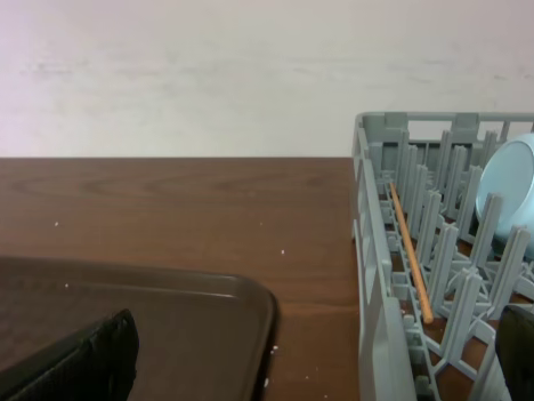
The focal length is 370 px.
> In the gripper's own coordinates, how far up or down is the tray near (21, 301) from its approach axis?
149 millimeters down.
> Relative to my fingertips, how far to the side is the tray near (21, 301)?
265 millimeters to the left.
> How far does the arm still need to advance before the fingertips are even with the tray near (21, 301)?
195 millimeters.
